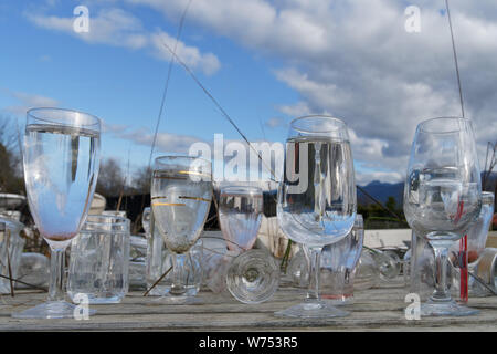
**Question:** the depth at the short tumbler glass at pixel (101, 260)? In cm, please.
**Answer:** 67.9

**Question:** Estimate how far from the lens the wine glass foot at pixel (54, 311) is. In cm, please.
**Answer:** 58.0

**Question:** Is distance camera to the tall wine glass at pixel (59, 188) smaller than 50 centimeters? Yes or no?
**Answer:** no

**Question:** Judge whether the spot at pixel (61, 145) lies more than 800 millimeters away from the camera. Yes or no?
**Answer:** no

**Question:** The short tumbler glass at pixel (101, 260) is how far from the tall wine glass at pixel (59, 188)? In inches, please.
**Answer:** 4.4

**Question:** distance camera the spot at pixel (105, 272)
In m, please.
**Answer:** 0.674

